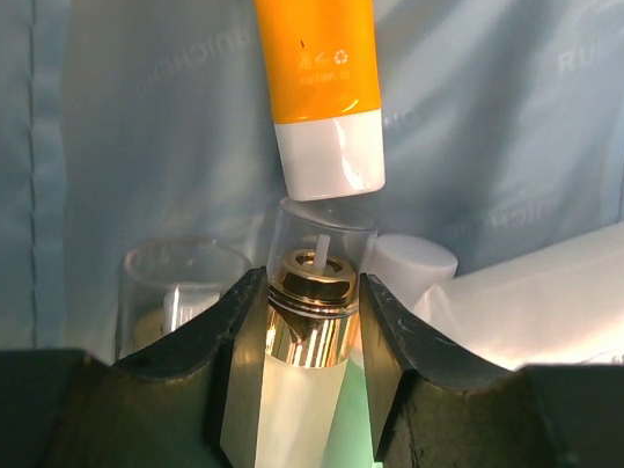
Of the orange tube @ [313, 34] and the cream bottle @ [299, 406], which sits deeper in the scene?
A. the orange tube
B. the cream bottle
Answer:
B.
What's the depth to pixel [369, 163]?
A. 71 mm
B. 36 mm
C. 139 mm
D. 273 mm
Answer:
C.
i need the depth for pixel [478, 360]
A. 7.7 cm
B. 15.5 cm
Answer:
A.
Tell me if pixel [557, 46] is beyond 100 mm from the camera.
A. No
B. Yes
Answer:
B.
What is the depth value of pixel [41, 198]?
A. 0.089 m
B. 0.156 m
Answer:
B.
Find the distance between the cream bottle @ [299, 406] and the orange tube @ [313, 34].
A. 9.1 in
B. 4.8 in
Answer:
B.
